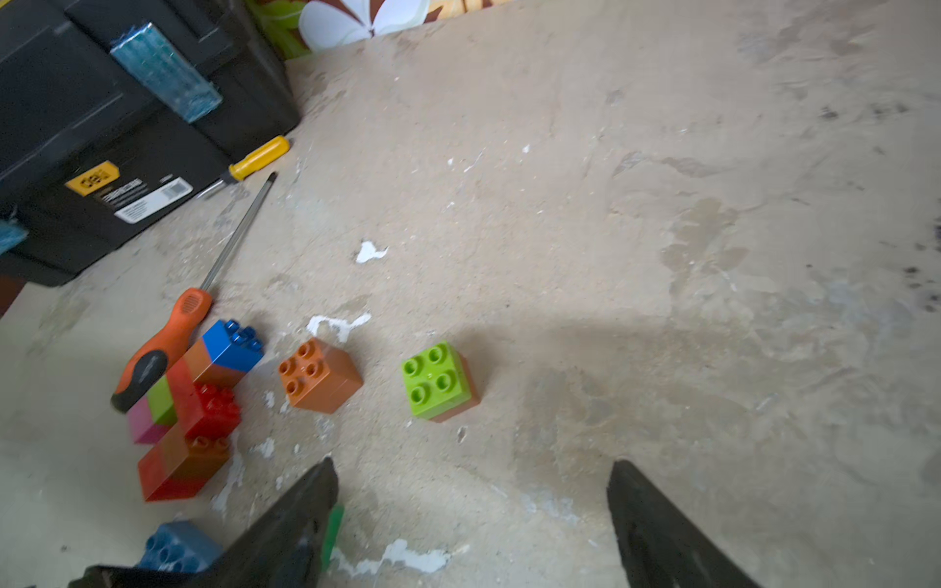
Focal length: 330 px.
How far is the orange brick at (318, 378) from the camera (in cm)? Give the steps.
Actual size ≈ 4.9 cm
Endpoints: (295, 352), (342, 404)
Apparent size = sqrt((342 - 295)^2 + (404 - 352)^2) = 70 px
Depth = focal length * actual size / apparent size = 330 * 4.9 / 70 = 23.1 cm
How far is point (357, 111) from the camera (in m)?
0.393
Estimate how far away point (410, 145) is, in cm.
34.0
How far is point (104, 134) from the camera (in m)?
0.330
